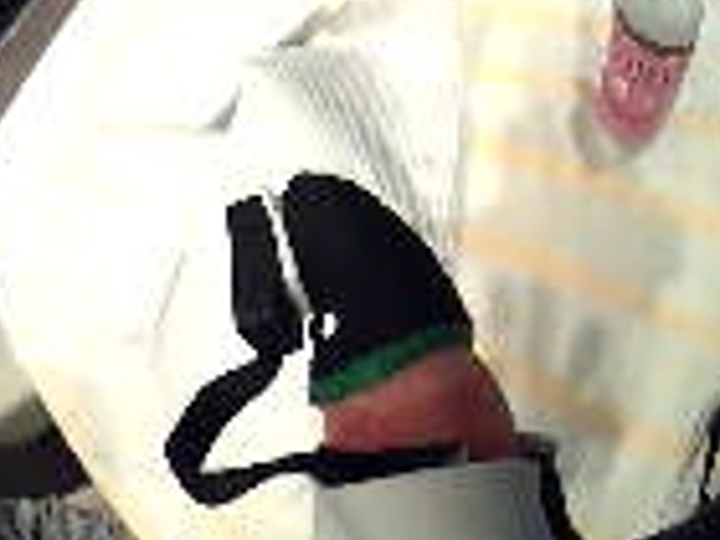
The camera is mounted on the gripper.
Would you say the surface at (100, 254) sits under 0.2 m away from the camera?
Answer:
nope
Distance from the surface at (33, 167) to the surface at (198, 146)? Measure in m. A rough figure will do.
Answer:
Best guess: 0.42 m.
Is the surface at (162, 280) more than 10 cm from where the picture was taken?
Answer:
yep
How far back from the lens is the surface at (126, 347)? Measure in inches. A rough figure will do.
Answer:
Somewhere near 13 in.
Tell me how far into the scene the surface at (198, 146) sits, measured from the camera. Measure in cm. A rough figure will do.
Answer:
It's about 31 cm away.
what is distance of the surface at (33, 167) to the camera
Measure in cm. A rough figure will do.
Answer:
It's 48 cm away.
